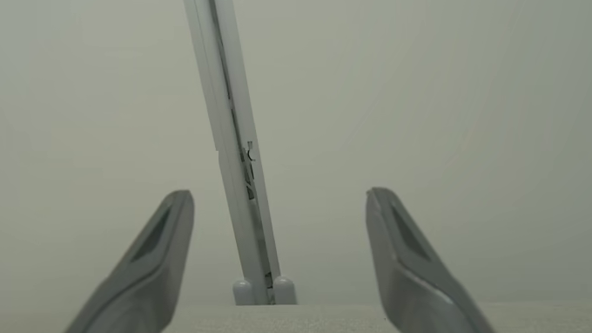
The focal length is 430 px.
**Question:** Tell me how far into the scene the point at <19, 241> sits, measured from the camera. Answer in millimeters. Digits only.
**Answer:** 860

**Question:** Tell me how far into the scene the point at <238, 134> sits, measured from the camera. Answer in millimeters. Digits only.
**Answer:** 719

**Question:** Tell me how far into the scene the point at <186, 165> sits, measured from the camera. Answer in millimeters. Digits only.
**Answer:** 740

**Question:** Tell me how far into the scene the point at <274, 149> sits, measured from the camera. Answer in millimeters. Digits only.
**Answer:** 710

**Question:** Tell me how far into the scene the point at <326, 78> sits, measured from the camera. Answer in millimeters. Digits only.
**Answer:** 657

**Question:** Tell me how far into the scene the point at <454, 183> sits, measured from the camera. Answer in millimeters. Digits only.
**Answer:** 662

